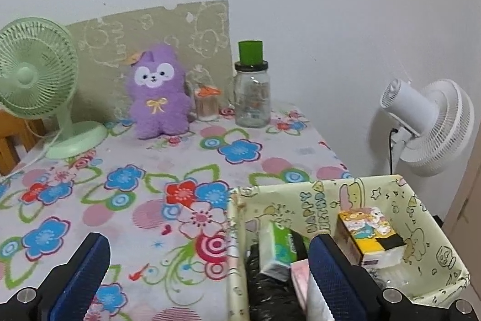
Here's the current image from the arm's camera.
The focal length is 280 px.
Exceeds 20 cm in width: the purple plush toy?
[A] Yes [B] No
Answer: [B]
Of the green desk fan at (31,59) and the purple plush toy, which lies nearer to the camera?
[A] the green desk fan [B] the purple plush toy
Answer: [A]
